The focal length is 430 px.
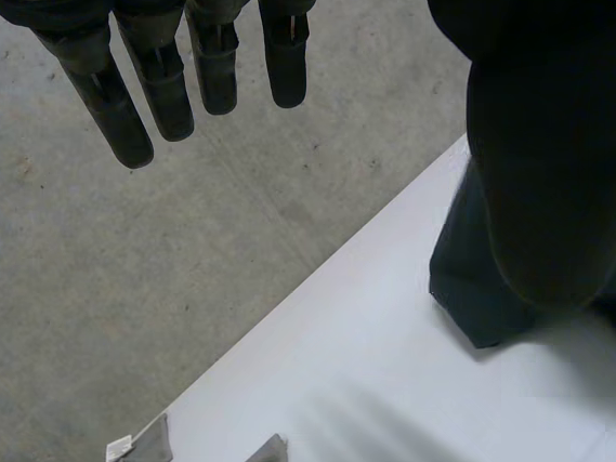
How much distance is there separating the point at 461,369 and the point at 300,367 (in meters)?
0.214

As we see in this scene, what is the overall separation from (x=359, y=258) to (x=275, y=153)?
0.232 metres

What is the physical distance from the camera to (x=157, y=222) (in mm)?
660

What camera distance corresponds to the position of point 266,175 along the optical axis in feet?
2.375

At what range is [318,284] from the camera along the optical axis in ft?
2.243

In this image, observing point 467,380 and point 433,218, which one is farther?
point 433,218

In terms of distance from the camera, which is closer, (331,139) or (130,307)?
(130,307)

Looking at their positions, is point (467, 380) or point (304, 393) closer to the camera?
point (467, 380)

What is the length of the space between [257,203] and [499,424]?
1.722ft

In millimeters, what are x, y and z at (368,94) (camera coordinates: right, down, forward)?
(111, -251, 794)

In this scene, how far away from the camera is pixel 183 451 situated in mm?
500

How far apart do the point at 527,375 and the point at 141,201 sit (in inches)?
22.24

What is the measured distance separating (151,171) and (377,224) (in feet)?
1.257

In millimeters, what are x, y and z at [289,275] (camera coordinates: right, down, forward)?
(-32, 78, 740)

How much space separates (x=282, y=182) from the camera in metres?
0.735

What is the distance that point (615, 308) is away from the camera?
28.5 cm

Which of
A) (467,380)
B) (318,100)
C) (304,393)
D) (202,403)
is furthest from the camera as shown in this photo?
(318,100)

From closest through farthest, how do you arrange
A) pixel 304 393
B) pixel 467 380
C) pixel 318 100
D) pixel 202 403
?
pixel 467 380 < pixel 304 393 < pixel 202 403 < pixel 318 100

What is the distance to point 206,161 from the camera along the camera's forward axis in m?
0.687

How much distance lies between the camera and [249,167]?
0.714 m

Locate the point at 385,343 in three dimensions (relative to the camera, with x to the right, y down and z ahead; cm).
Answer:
(7.7, 11.2, 42.1)

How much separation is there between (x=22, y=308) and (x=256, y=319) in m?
0.349

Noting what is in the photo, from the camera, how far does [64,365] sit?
24.03 inches
